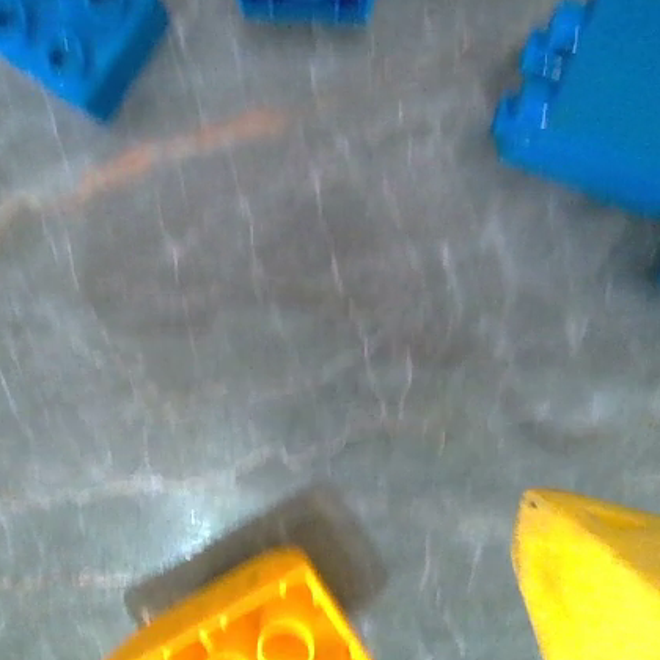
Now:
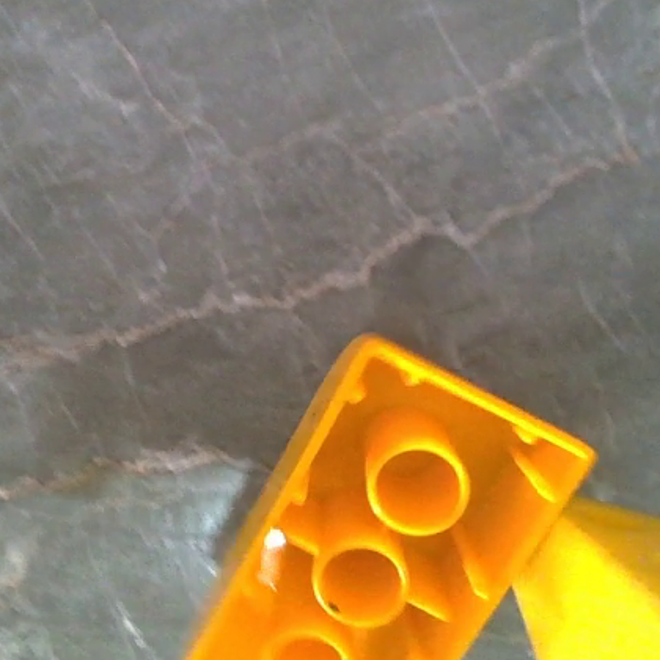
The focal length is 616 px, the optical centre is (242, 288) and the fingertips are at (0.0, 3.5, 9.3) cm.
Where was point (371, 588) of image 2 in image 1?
out of view
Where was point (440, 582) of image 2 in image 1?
out of view
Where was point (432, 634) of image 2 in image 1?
out of view
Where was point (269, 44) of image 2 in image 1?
[187, 337]
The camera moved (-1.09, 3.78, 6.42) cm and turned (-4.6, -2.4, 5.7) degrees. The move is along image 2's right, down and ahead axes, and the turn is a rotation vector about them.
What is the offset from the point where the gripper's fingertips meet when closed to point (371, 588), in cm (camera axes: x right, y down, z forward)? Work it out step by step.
Same point in image 1: out of view, so can't triangulate
Estimated depth ≈ 8.5 cm
Right of the camera = (x - centre x) × depth / focal length = (371 - 242) × 8.5 / 616 = 1.8 cm
Down from the camera = (y - centre y) × depth / focal length = (588 - 288) × 8.5 / 616 = 4.1 cm
Offset = (right, down, depth) - fingertips = (1.8, 4.1, 8.5) - (0.0, 3.5, 9.3) = (1.8, 0.6, -0.8) cm
Between the fingers? yes
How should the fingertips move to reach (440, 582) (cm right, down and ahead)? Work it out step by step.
Same point in image 1: out of view, so can't triangulate
Estimated depth ≈ 8.9 cm
Right of the camera = (x - centre x) × depth / focal length = (440 - 242) × 8.9 / 616 = 2.9 cm
Down from the camera = (y - centre y) × depth / focal length = (582 - 288) × 8.9 / 616 = 4.2 cm
Offset = (right, down, depth) - fingertips = (2.9, 4.2, 8.9) - (0.0, 3.5, 9.3) = (2.9, 0.7, -0.4) cm
Between the fingers? maybe
